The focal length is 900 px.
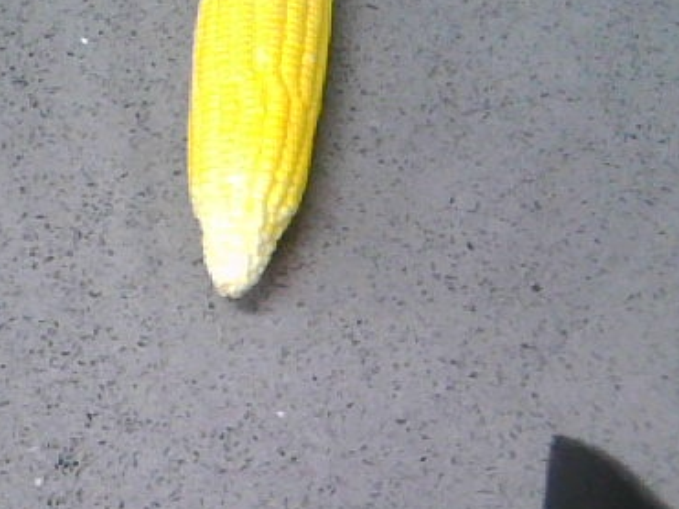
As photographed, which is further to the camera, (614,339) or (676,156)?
(676,156)

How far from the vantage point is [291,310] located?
0.308 m

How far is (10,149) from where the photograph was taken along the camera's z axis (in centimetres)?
33.3

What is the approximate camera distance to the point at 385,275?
320 millimetres

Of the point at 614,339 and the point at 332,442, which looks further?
the point at 614,339

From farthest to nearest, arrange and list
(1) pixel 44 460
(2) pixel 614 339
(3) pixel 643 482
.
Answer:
(2) pixel 614 339 → (3) pixel 643 482 → (1) pixel 44 460

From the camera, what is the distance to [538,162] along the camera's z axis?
1.180 feet

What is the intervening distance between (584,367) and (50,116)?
21.7 centimetres

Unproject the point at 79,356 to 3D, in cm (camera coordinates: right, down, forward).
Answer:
(-8.5, 3.3, 28.8)

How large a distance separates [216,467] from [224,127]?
4.38 inches

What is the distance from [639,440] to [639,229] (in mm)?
86

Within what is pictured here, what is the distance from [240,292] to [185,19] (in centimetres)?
15.2

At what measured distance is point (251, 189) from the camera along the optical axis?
292 mm

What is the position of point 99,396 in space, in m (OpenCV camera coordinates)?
(-0.076, 0.045, 0.280)

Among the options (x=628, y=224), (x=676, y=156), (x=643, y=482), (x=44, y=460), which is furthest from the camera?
(x=676, y=156)

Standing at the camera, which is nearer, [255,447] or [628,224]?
[255,447]

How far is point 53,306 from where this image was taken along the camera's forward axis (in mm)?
297

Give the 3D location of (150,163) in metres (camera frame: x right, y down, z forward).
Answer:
(-0.071, -0.034, 0.338)

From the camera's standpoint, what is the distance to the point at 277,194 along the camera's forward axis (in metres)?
0.296

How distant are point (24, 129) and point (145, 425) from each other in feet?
0.441

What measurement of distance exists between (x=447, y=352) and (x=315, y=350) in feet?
0.145

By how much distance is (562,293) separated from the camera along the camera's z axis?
1.065 feet

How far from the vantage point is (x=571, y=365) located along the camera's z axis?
12.13 inches
